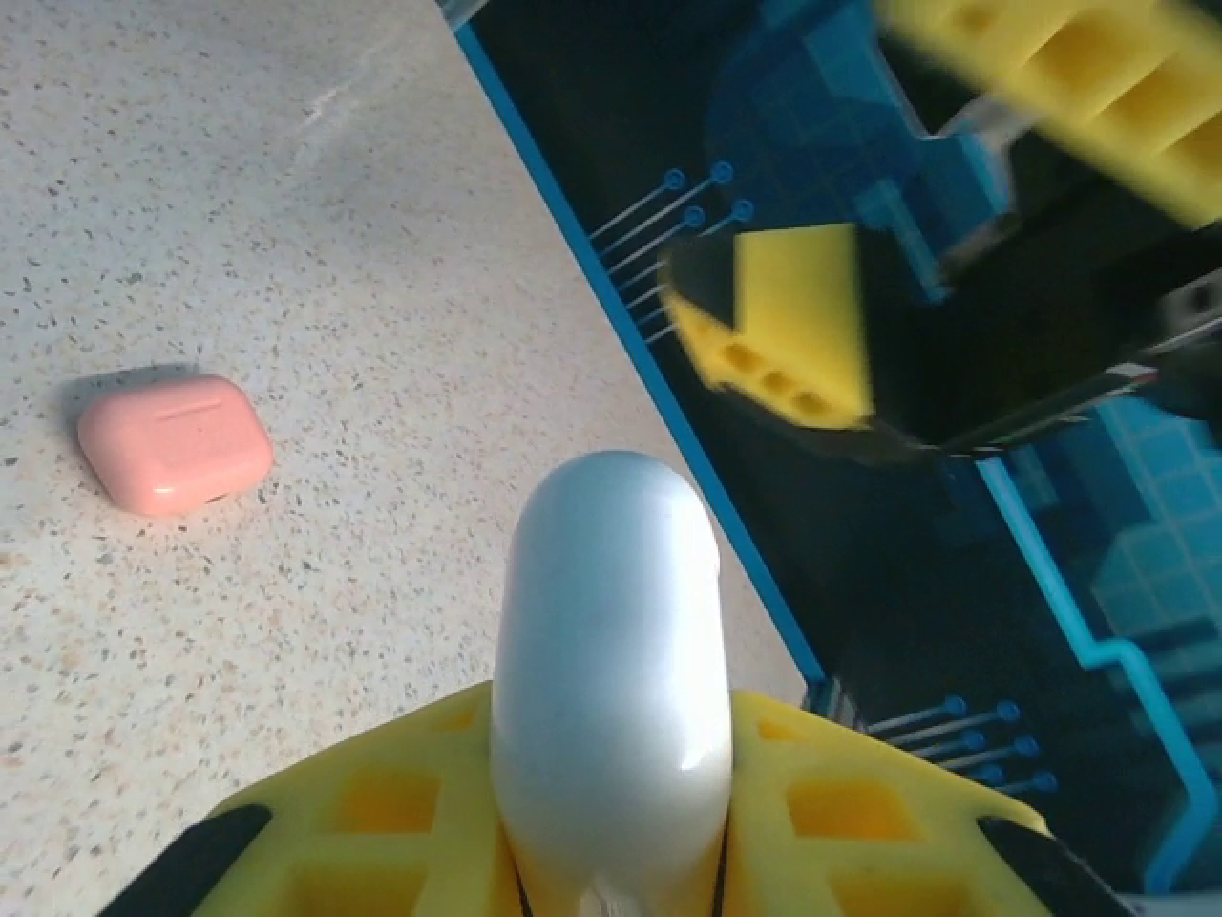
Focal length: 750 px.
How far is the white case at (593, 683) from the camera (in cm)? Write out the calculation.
Real span ~ 2.0 cm
Edge pixels: (493, 683), (728, 683)
Apparent span = 728 - 493 = 235 px
Depth = focal length * real span / apparent span = 750 * 2.0 / 235 = 6.4 cm
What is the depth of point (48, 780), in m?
0.198
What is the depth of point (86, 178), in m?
0.284
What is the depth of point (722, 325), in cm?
17.6
